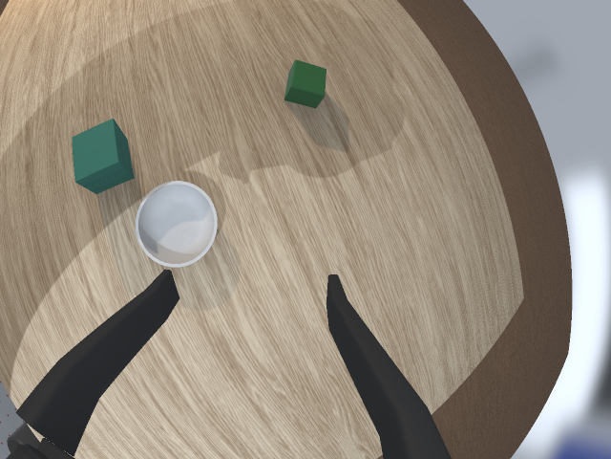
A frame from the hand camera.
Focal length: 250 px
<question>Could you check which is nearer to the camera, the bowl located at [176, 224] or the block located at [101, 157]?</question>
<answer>The block</answer>
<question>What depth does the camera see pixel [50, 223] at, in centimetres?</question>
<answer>Roughly 17.1 centimetres</answer>
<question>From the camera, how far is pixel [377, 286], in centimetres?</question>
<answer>Roughly 29.2 centimetres</answer>
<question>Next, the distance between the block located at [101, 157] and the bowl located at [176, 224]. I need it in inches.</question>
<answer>Roughly 3.9 inches</answer>
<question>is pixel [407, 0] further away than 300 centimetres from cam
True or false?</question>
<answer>False</answer>
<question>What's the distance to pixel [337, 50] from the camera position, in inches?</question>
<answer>Roughly 12.5 inches</answer>
